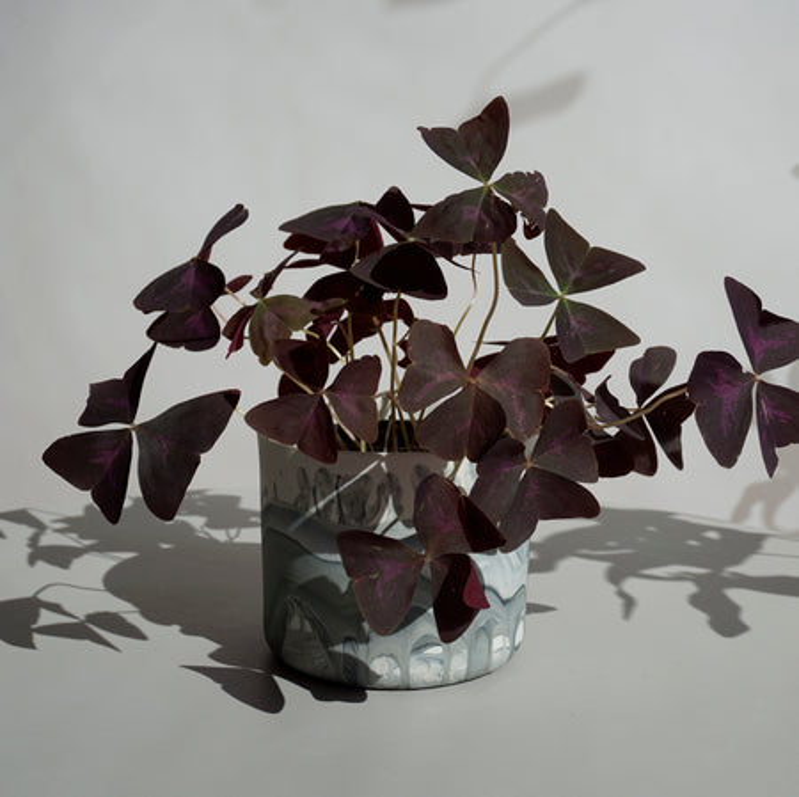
Length of the dark maroon leaf located at column 178, row 448 (longest side) in m? Digits only.

0.071

How wide is the oxalis leaf located at column 153, row 439, so I know how far to open the claw in m? Digits only.

0.101

I'm curious how wide the ceramic planter is. (in m) Digits only.

0.144

